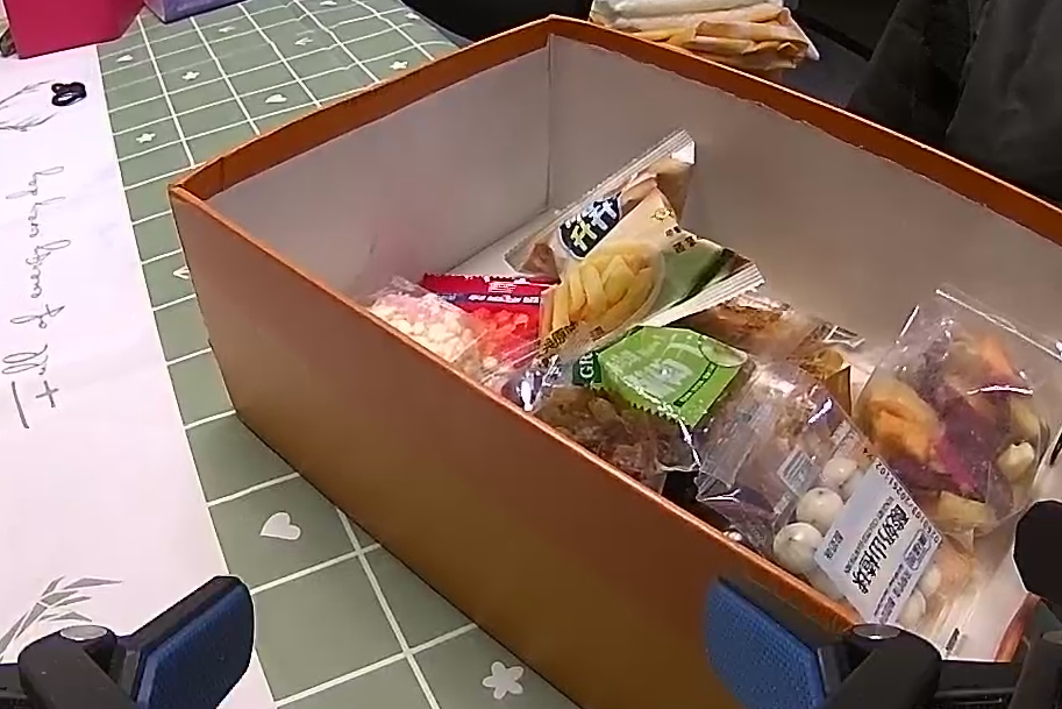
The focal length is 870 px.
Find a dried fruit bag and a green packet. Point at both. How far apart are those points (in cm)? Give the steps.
Dried fruit bag: pixel (963, 410), depth ~ 27.6 cm
Green packet: pixel (667, 369), depth ~ 27.1 cm
Offset in the image plane ~ 11.4 cm
Depth offset = 27.6 - 27.1 = 0.5 cm
Distance = sqrt(offset in the image plane**2 + depth offset**2) = sqrt(11.4**2 + 0.5**2) = 11.4 cm
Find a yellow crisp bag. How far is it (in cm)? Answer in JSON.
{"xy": [608, 270], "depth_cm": 33.5}
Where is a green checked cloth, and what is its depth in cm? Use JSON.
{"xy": [270, 56], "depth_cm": 66.4}
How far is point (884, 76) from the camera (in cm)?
78.5
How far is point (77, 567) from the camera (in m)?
0.31
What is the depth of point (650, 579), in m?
0.20
